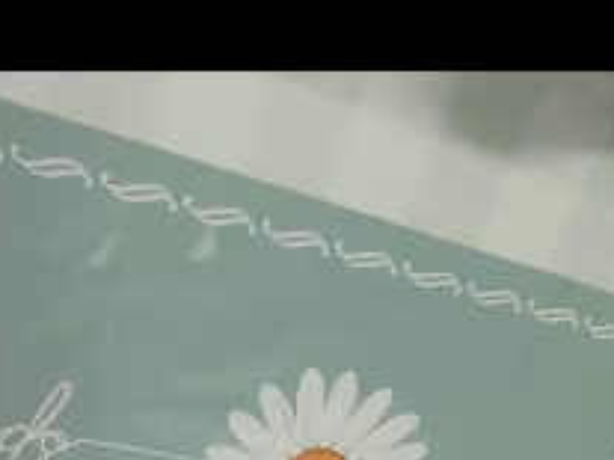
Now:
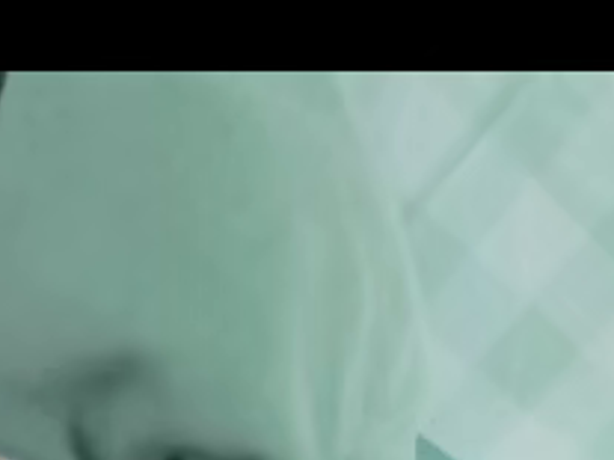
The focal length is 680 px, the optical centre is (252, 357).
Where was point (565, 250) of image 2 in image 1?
out of view
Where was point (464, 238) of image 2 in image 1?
out of view
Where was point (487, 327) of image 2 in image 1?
out of view
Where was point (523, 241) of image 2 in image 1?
out of view
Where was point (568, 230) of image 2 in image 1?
out of view
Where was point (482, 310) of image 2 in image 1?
out of view
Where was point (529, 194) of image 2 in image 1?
out of view
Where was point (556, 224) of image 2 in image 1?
out of view
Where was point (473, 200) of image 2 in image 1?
out of view
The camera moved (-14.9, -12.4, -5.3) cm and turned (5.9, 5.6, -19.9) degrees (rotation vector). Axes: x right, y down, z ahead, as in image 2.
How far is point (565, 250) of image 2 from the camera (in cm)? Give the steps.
Same point in image 1: out of view, so can't triangulate
Estimated depth ≈ 31.2 cm
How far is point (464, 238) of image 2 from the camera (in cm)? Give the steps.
Same point in image 1: out of view, so can't triangulate
Estimated depth ≈ 30.2 cm
